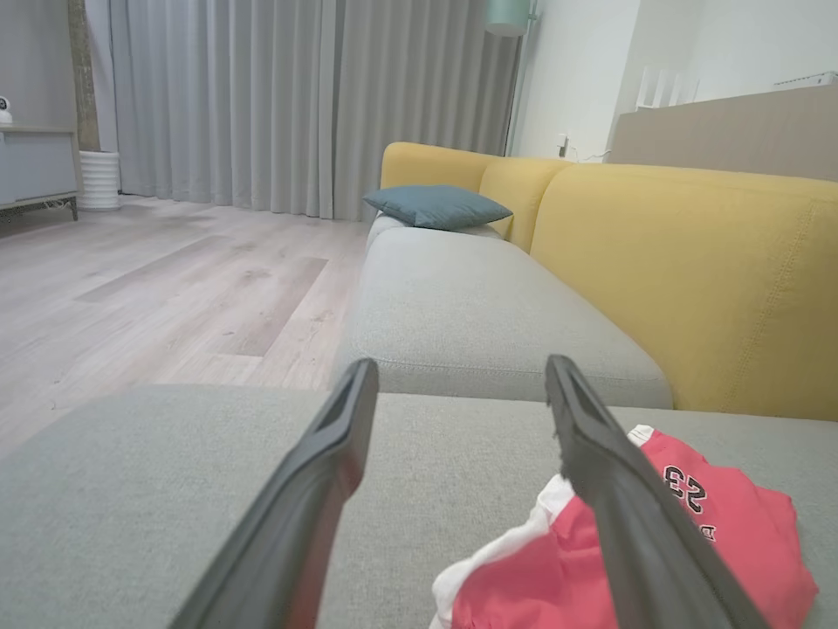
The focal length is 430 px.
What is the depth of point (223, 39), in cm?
306.2
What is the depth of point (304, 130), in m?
3.354
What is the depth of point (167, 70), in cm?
309.0
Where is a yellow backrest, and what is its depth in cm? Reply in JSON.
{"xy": [756, 272], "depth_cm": 62.7}
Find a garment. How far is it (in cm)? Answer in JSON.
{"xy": [531, 582], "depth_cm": 20.7}
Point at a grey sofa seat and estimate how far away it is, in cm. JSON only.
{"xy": [461, 320], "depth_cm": 73.3}
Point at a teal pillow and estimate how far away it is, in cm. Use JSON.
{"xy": [449, 208], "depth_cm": 169.1}
